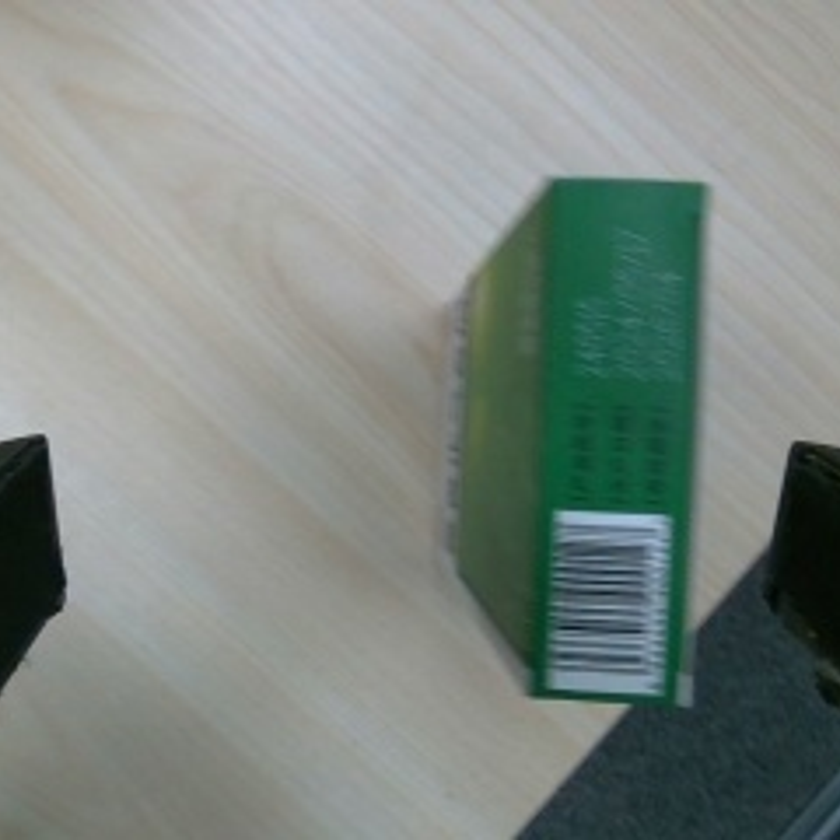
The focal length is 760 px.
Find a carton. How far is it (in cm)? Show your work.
Pixel: (582, 435)
Endpoints: (568, 699), (581, 181)
Span in pixels = √((581 - 568)² + (699 - 181)²) = 518 px
Real span ≈ 9.0 cm
Depth = focal length · real span / span in pixels = 760 · 9.0 / 518 = 13.2 cm
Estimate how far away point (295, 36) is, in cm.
27.2
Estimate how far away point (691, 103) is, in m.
0.275
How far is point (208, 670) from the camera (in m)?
0.270
